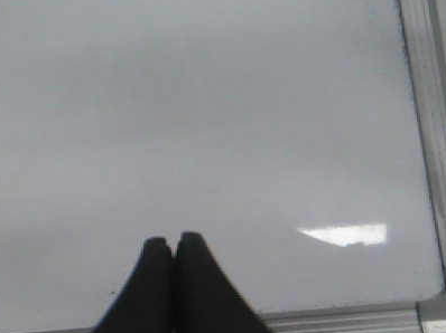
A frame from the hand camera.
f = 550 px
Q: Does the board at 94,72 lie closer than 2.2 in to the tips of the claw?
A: Nope.
